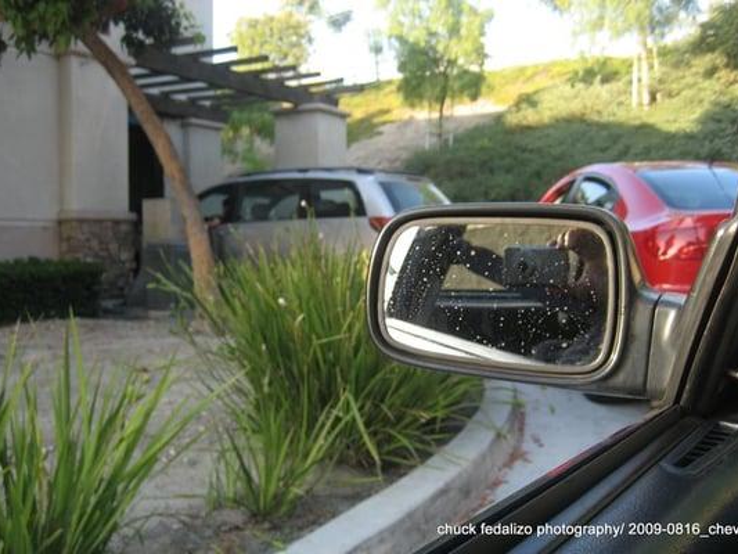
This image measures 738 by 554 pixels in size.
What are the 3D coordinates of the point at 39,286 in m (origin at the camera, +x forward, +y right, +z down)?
(8.31, -3.53, 0.10)

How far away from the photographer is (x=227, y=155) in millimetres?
18355

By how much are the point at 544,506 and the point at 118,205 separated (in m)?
10.5

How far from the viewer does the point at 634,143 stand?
16.4 ft

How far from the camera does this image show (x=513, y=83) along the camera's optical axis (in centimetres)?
800

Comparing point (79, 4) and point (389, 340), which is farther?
point (79, 4)

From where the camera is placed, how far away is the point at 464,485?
3.56m

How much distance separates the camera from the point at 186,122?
1460 centimetres

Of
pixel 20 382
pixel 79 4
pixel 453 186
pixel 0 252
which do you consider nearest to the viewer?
pixel 20 382

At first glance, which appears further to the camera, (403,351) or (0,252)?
(0,252)

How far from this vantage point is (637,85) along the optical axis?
2.66m

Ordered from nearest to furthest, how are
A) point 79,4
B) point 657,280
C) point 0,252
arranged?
point 657,280 < point 79,4 < point 0,252

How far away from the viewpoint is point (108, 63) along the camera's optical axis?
26.6ft

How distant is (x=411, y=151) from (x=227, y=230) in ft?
22.4

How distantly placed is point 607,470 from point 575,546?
0.32m

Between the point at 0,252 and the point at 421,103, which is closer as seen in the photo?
the point at 0,252

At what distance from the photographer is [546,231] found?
157cm

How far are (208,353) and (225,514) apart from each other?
1.22m

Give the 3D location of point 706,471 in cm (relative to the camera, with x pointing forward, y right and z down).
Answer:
(127, 55, 32)

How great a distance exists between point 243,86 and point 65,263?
501 centimetres

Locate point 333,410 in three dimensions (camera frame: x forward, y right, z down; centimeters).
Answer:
(352, -16, 61)

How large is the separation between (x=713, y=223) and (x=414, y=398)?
1.74 metres

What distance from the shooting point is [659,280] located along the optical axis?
12.5 ft
